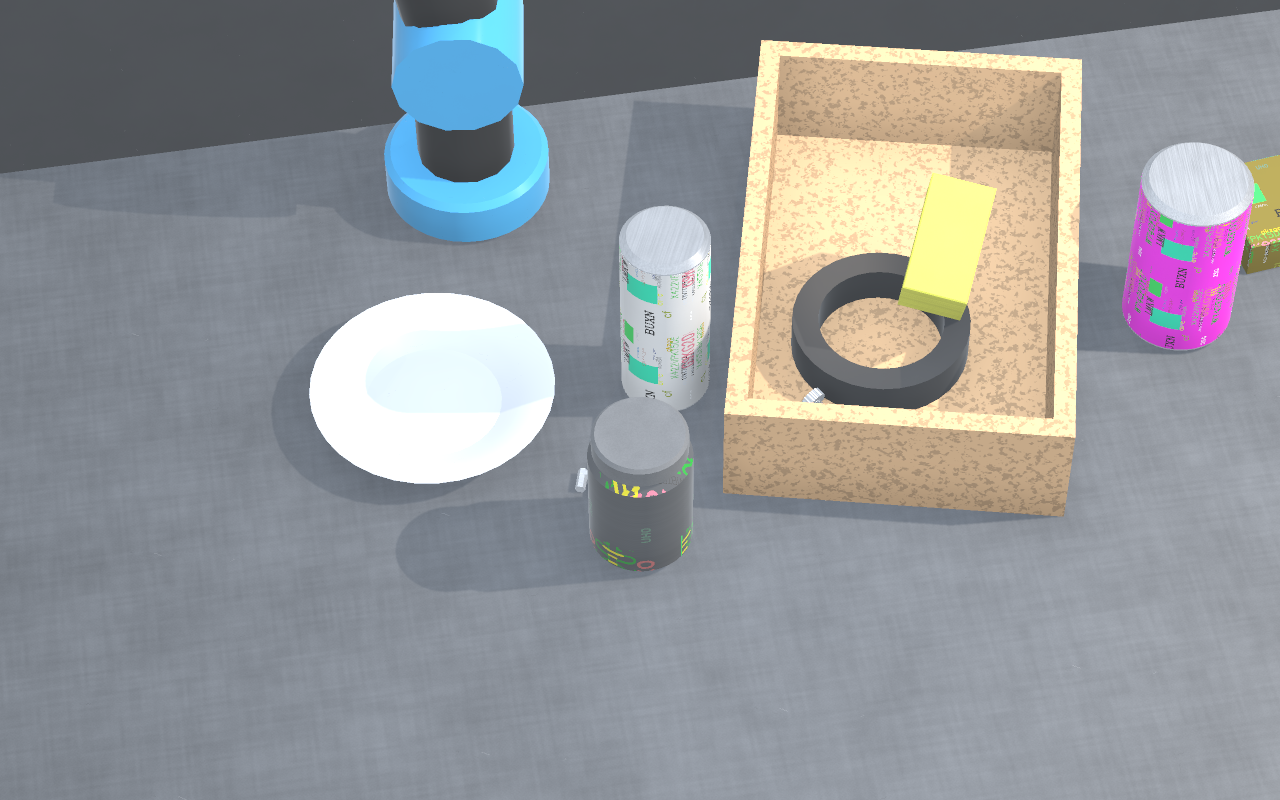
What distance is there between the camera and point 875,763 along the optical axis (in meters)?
1.907

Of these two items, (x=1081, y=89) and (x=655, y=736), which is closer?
(x=655, y=736)

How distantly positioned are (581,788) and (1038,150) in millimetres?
553

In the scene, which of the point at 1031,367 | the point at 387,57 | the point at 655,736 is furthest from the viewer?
the point at 387,57

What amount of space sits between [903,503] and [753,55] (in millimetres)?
764

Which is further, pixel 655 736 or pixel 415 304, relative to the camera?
pixel 415 304

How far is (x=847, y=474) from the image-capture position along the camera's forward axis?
2000 mm

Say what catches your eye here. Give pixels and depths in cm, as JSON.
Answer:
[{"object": "jar", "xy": [640, 484], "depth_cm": 192.2}, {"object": "block", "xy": [947, 246], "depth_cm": 201.7}]

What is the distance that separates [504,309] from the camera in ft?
6.859

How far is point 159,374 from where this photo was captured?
82.10 inches

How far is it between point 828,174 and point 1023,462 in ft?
0.947

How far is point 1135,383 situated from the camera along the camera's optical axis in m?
2.075

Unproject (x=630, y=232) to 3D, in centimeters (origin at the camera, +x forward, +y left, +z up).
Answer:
(197.5, 0.5, 9.6)

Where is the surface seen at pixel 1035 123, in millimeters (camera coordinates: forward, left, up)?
(2171, -250, 174)

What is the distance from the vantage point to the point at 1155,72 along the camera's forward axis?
7.339 ft

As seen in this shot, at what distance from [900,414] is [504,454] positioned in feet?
0.776

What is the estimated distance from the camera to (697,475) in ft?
6.672

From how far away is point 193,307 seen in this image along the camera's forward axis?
2118 mm
